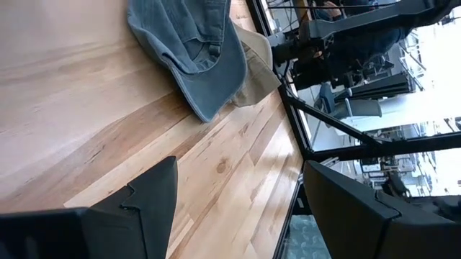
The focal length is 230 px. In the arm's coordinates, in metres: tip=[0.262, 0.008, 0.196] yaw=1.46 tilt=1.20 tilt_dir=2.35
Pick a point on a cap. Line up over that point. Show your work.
Cap: pixel (195, 50)
Going straight down, the gripper lands at: (58, 205)
Gap right in the image ≈ 0.116 m
Gap up in the image ≈ 0.263 m
Image right, in the arm's axes = (cos(yaw), sin(yaw)) = (cos(1.46), sin(1.46)) = (0.111, 0.994)
Image up, in the arm's axes = (-sin(yaw), cos(yaw)) = (-0.994, 0.111)
Move = gap right × image right + gap up × image up = 0.116 × (0.111, 0.994) + 0.263 × (-0.994, 0.111) = (-0.249, 0.144) m
Goal = tip + move = (0.262, 0.008) + (-0.249, 0.144) = (0.013, 0.152) m
Distance to move = √((-0.249)² + 0.144²) = 0.288 m
Lined up before moving (within 0.02 m)? 0.288 ≥ 0.02, so no
